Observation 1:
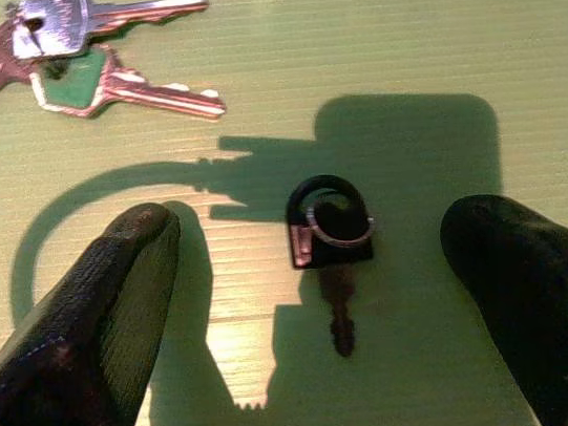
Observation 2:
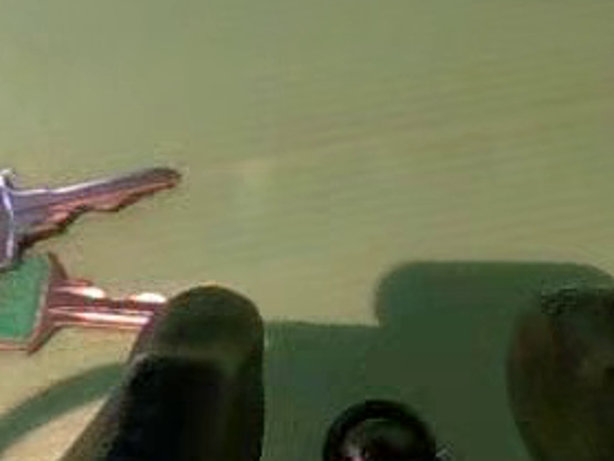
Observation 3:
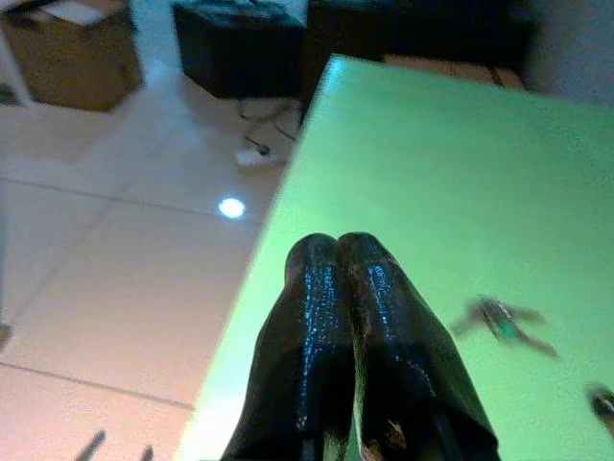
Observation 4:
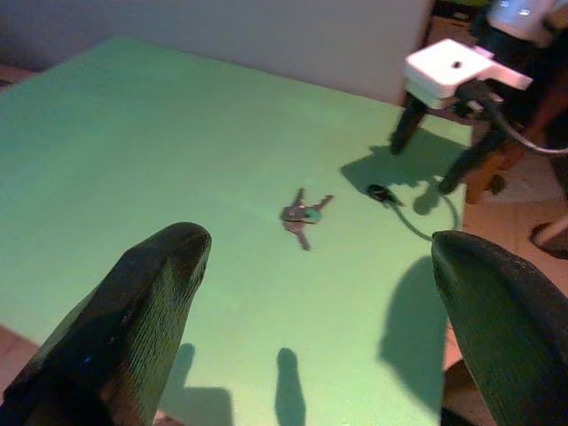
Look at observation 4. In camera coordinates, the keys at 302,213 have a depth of 36.3 cm.
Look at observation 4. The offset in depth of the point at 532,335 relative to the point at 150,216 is -28.8 cm.
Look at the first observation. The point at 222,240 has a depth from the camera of 10.7 cm.
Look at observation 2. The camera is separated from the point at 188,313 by 9.5 cm.
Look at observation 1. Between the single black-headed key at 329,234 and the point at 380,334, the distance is 2.7 cm.
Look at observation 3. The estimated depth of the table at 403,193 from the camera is 38.0 cm.
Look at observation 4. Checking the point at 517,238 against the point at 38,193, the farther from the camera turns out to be the point at 517,238.
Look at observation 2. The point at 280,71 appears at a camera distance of 17.2 cm.
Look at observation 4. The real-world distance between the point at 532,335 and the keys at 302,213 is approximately 30.2 cm.
